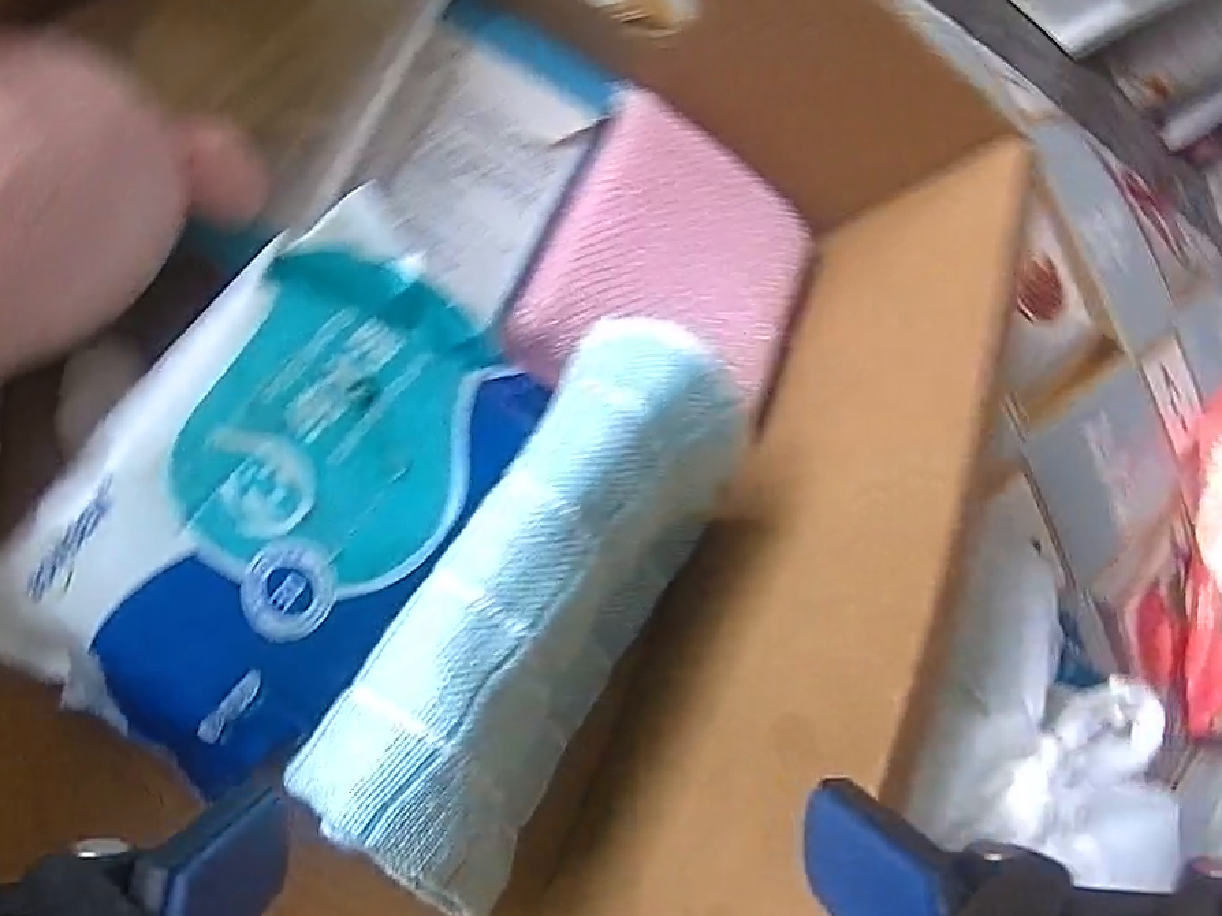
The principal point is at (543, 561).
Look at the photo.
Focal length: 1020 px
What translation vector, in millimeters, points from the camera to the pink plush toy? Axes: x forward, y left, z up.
(163, 103, 69)
